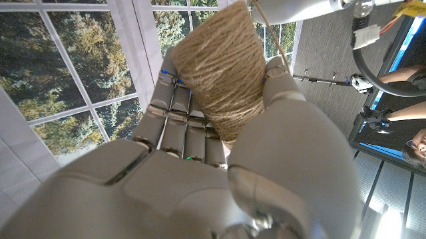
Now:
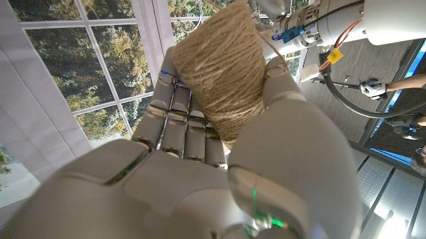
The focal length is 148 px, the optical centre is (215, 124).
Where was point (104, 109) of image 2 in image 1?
[72, 117]
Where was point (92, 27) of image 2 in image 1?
[48, 12]
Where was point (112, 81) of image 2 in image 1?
[82, 81]
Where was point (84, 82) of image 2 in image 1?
[42, 83]
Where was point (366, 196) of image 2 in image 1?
[360, 190]
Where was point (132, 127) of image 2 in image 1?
[110, 136]
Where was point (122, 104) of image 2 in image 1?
[97, 109]
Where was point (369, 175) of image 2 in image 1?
[360, 170]
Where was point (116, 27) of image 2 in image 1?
[83, 14]
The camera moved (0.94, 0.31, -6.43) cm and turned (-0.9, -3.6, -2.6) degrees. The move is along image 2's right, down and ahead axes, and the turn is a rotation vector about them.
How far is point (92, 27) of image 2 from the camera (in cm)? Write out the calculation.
Match in image 1: (48, 12)
Lens distortion: small, but non-square pixels can throw off triangulation
Estimated depth ≈ 38.1 cm
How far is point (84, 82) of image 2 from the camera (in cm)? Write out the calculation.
Match in image 1: (42, 83)
Lens distortion: small
Without the rotation = (42, 83) rotated by (0.9, 3.6, 2.6) degrees = (64, 76)
Parallax in x = 64 - 84 = -20 px
Pixels from centre = 64 - 215 = -151 px
Depth = (focal length · move right - pixels from centre · move ahead) / parallax = (148 · 0.94 - (-151) · (-6.43)) / (-20) = (139.12 - 970.93) / (-20) = -831.81 / (-20) = 41.6 cm
